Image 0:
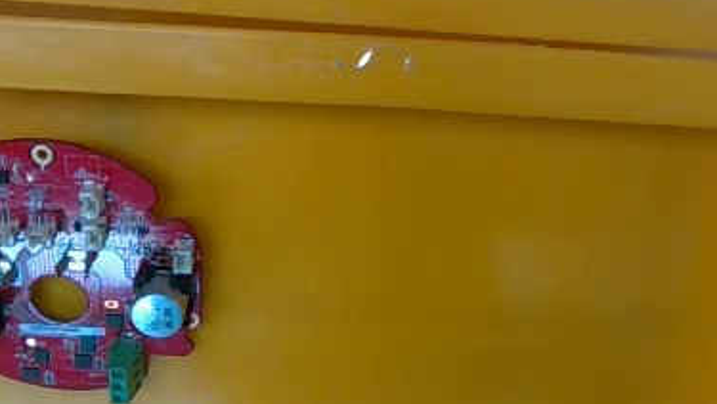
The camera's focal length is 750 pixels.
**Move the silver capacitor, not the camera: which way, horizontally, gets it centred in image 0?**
right

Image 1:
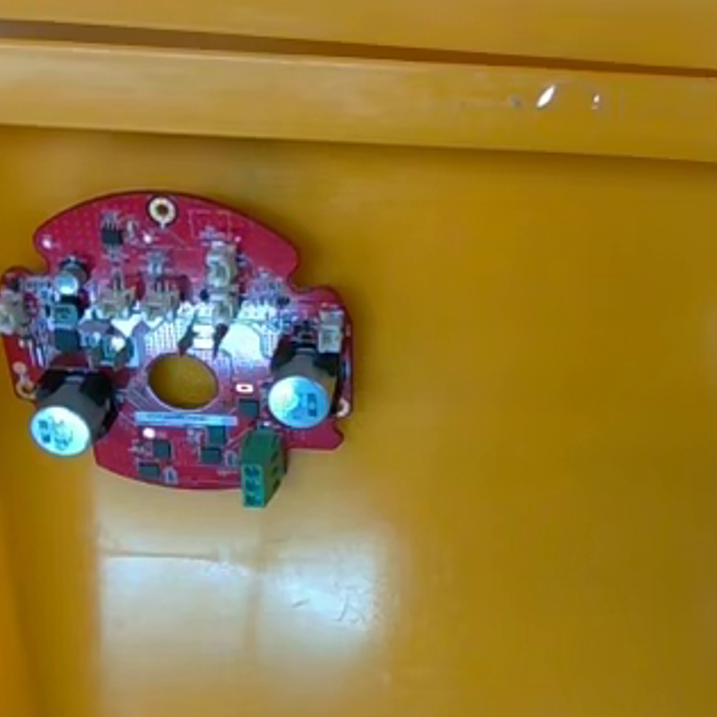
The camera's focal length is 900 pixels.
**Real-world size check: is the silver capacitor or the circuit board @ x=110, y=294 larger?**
the circuit board

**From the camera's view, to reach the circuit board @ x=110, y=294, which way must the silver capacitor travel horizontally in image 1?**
left

